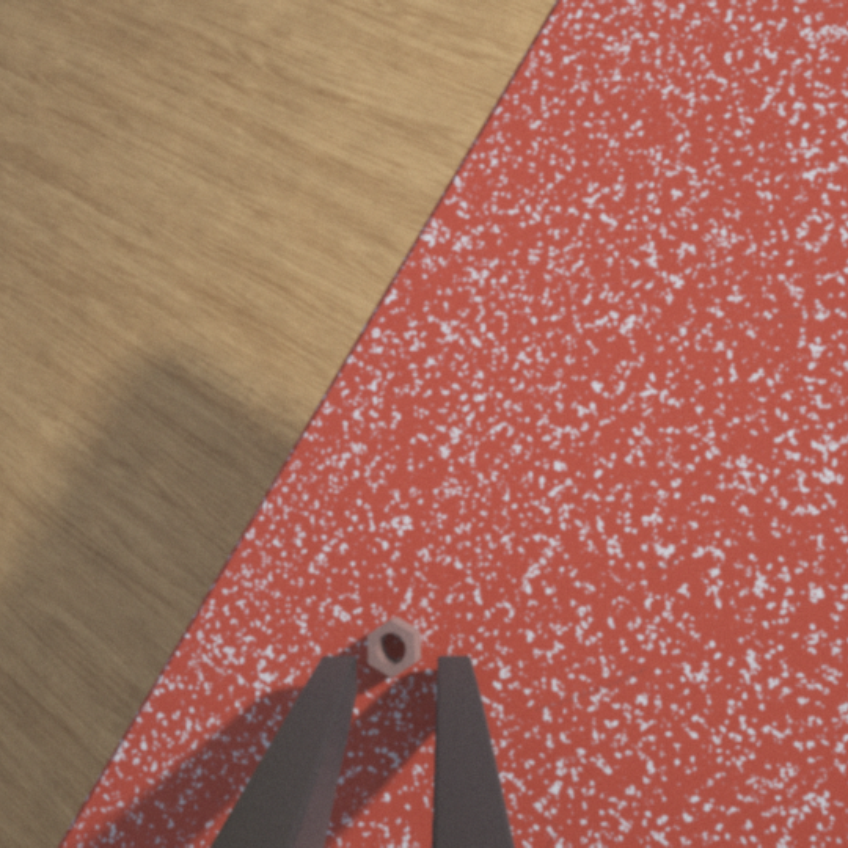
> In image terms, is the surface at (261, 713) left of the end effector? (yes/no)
yes
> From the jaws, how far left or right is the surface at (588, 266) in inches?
right 1.6 in
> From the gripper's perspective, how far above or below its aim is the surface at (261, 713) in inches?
down 0.6 in
